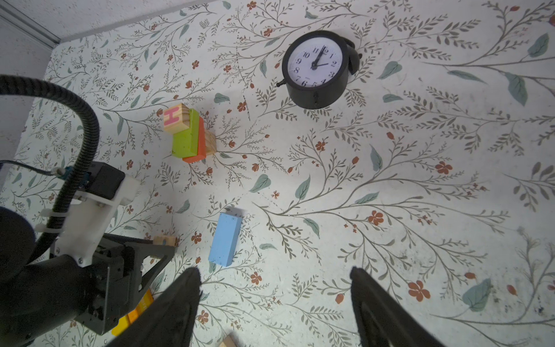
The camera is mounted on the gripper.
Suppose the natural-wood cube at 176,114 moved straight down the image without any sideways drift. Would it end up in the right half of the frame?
no
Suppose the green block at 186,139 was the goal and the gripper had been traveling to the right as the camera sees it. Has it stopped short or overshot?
overshot
